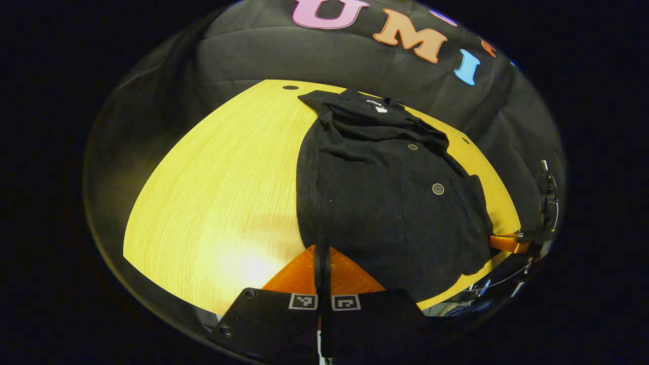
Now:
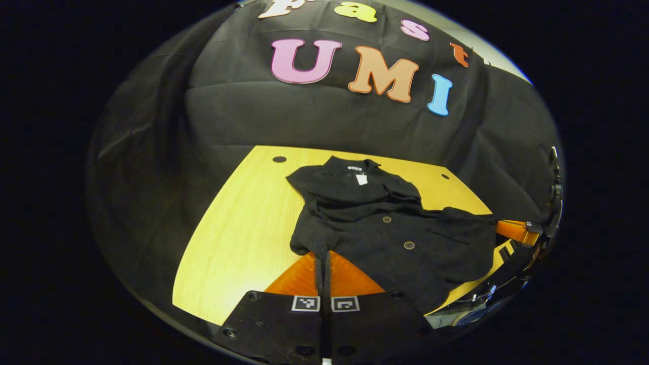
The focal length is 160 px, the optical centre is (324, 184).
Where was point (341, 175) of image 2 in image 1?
[360, 102]
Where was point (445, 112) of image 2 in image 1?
[471, 83]
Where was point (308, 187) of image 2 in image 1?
[324, 99]
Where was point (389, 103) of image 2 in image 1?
[415, 58]
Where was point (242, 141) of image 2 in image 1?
[251, 76]
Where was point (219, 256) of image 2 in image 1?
[194, 165]
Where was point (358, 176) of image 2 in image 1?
[377, 108]
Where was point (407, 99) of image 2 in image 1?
[434, 60]
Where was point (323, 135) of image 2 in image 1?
[342, 75]
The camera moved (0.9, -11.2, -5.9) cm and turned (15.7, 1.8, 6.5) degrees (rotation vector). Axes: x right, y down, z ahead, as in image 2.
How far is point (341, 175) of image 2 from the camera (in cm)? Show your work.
Match in image 1: (360, 102)
Lens distortion: too large to triangulate
Estimated depth ≈ 48.4 cm
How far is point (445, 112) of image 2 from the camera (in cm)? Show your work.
Match in image 1: (471, 83)
Lens distortion: too large to triangulate
Estimated depth ≈ 60.6 cm
